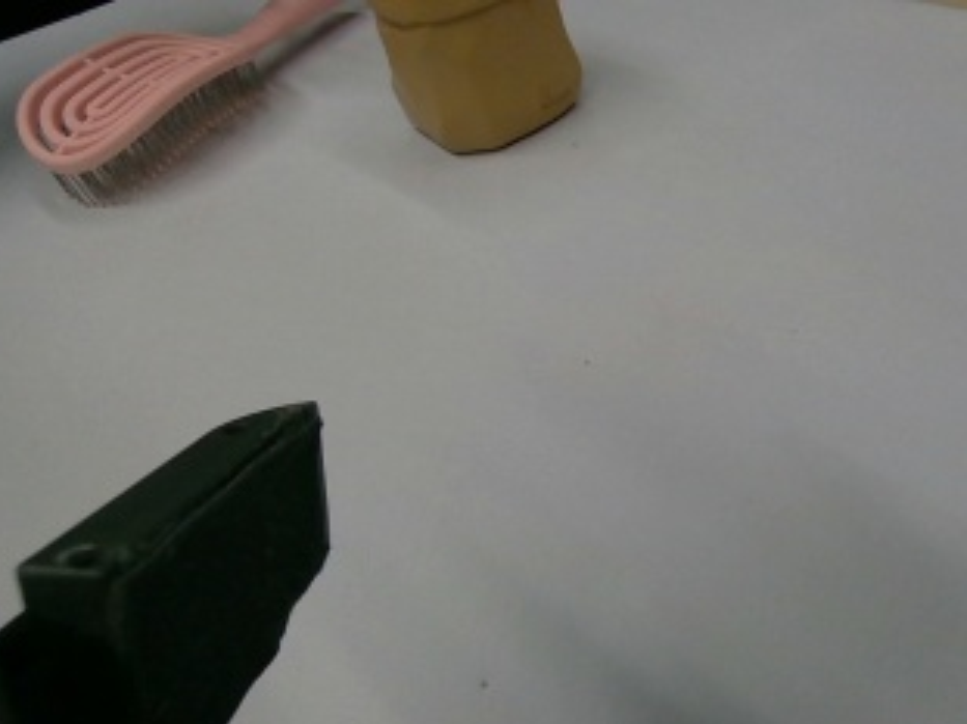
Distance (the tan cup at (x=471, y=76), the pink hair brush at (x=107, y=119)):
17.0 centimetres
